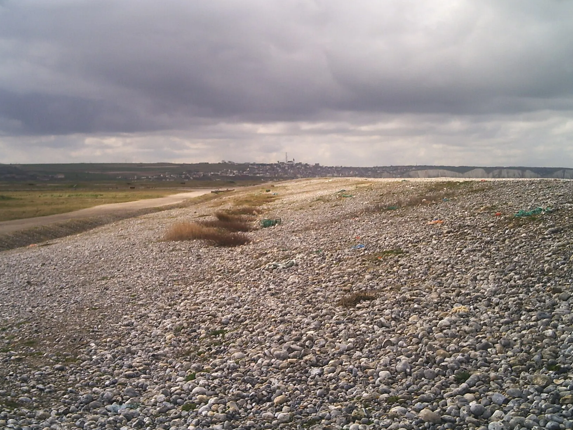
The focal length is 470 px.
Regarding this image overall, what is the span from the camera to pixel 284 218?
1395 inches

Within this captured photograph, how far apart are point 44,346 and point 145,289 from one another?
541 centimetres

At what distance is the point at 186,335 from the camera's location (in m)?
13.0

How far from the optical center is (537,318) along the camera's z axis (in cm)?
977

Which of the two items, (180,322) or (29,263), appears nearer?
(180,322)

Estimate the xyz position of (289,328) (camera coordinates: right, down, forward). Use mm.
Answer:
(90, 2880, 12071)

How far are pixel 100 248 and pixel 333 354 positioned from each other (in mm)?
25589

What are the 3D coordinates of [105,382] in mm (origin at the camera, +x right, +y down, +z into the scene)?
(-3939, 3641, 10477)

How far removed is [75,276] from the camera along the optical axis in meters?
23.1

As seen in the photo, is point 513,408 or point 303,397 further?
point 303,397

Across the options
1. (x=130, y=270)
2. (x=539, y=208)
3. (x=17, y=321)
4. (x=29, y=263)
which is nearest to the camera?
(x=17, y=321)

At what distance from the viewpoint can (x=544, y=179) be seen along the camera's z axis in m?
33.2

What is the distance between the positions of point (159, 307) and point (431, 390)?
10.3 m

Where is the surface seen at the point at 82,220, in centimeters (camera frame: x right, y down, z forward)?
(-2518, 64, 5945)

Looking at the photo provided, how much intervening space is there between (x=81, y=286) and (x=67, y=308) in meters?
3.60

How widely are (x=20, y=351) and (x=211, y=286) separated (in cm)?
655

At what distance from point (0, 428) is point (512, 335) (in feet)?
32.1

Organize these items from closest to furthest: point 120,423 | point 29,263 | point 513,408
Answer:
1. point 513,408
2. point 120,423
3. point 29,263

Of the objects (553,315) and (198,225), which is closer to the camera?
(553,315)

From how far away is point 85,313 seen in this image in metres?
16.2

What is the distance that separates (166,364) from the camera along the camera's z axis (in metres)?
11.2

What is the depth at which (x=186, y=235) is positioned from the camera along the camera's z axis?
1180 inches

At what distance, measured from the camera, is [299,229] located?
28.2 m
